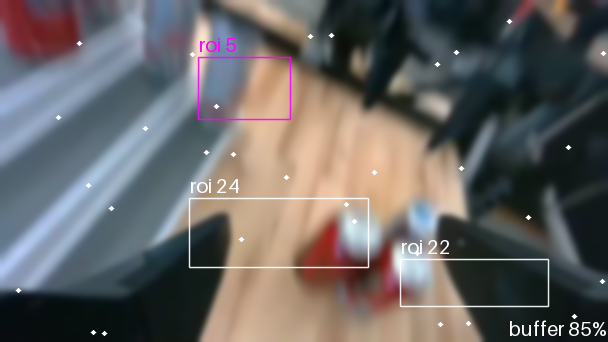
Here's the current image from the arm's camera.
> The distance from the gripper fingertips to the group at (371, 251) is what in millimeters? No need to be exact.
~225 millimeters
